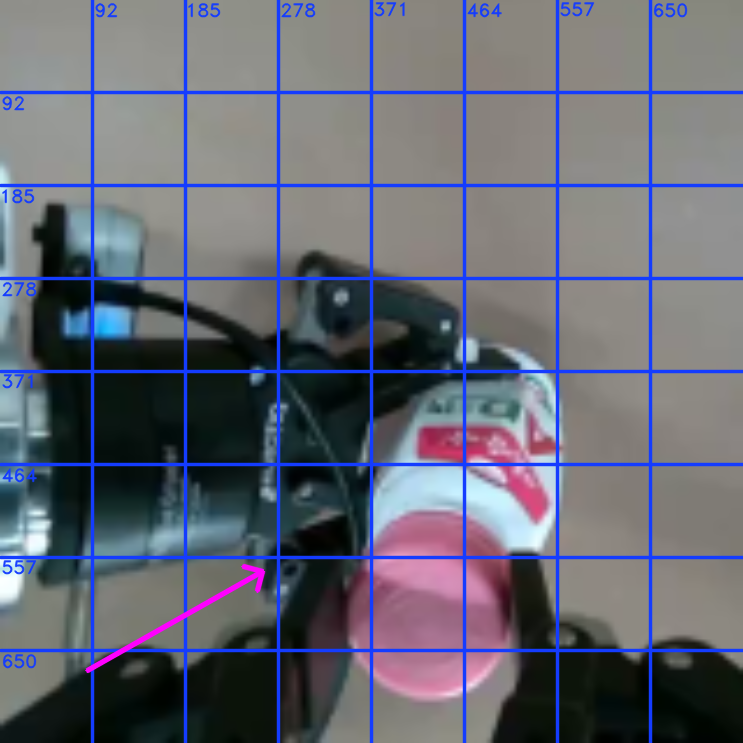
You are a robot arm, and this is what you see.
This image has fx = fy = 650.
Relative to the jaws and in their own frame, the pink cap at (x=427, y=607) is 0.0 centimeters left, 0.3 centimeters down and 0.8 centimeters back.
